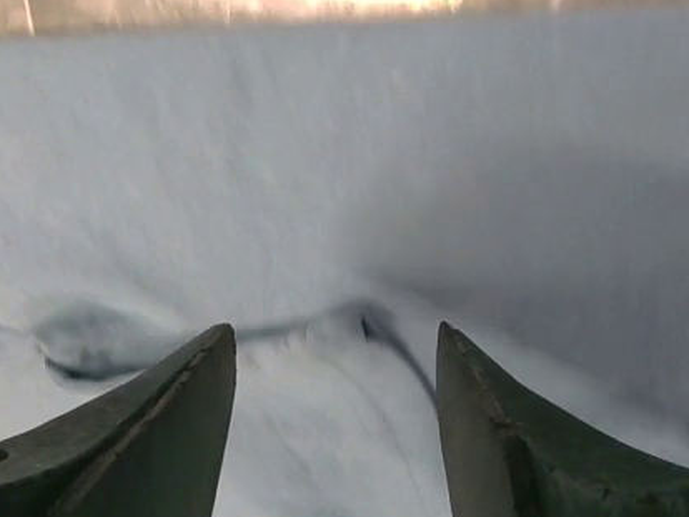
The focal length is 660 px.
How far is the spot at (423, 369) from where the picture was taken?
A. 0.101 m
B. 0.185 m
B.

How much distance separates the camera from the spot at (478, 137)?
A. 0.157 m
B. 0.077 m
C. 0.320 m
A.

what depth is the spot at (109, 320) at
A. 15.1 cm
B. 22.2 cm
B.

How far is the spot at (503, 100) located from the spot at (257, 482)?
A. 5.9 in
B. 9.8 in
A.

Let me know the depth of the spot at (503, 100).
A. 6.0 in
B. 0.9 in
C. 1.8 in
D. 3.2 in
A.

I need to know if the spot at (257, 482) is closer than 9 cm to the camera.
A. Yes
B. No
B.

